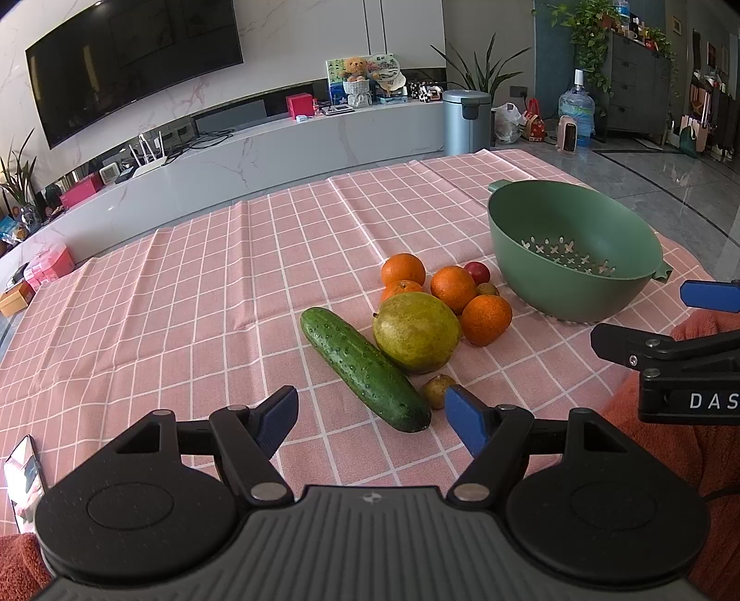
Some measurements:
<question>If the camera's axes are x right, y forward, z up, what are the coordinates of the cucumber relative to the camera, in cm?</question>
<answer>[0.2, 24.7, -5.0]</answer>
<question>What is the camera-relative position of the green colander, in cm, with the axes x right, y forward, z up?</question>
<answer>[25.8, 38.1, 7.2]</answer>
